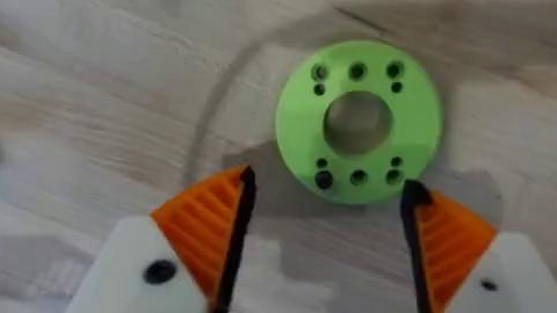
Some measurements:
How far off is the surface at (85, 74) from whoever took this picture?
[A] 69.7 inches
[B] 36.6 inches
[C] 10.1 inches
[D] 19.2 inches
C
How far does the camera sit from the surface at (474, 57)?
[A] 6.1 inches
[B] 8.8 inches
B
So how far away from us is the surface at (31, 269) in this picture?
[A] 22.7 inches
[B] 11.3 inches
B
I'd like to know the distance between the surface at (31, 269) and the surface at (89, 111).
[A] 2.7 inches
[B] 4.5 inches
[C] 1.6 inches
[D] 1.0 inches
B
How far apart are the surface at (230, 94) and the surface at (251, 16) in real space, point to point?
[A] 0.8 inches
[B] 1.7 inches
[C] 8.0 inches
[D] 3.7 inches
B
